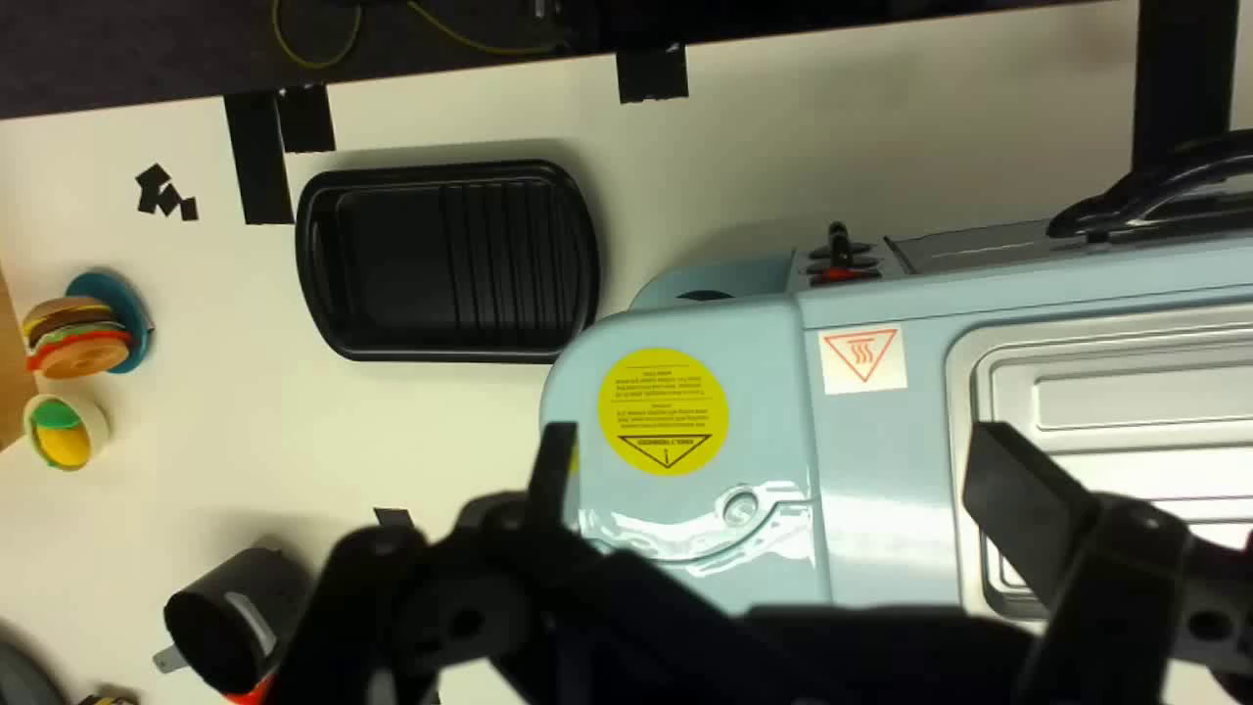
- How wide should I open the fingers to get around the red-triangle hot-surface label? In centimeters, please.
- approximately 3.6 cm
